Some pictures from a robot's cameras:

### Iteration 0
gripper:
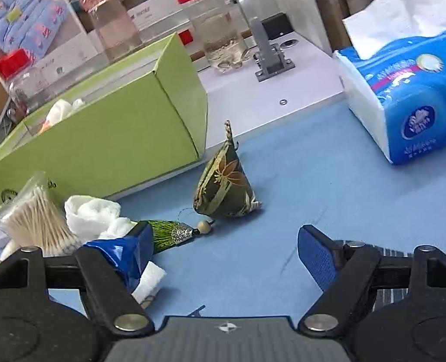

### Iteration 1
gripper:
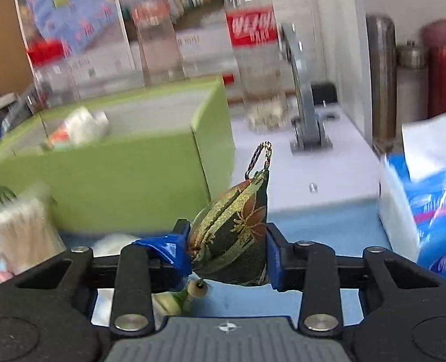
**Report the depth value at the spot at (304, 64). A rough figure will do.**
approximately 32 centimetres

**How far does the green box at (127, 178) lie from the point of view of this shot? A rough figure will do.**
approximately 26 centimetres

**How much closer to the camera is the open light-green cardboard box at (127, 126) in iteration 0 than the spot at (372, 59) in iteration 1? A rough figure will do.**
19 centimetres

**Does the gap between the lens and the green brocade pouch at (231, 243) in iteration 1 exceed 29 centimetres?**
nope

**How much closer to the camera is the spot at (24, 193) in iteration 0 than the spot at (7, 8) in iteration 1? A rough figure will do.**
19 centimetres

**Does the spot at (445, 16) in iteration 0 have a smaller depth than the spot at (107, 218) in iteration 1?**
yep

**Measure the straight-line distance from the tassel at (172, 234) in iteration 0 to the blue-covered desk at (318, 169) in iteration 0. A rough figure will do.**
approximately 12 centimetres

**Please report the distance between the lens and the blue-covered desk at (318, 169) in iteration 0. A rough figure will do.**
approximately 24 centimetres

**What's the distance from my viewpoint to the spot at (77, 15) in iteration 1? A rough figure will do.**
approximately 47 centimetres

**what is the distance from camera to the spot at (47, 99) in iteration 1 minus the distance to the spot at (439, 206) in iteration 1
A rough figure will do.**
approximately 27 centimetres

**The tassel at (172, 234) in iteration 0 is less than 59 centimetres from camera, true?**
yep

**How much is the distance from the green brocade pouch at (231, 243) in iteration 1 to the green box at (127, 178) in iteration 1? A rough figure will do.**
approximately 16 centimetres

